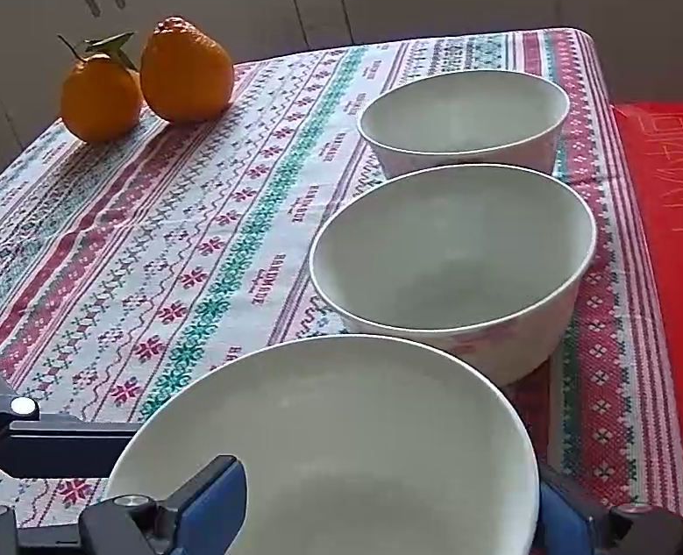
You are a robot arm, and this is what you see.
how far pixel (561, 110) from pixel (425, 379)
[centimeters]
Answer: 20.2
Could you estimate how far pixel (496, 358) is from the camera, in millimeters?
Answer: 212
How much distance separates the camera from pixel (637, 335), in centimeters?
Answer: 24.6
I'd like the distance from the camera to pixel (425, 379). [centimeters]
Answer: 16.3
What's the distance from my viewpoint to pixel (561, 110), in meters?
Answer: 0.308
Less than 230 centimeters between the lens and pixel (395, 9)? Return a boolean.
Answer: true
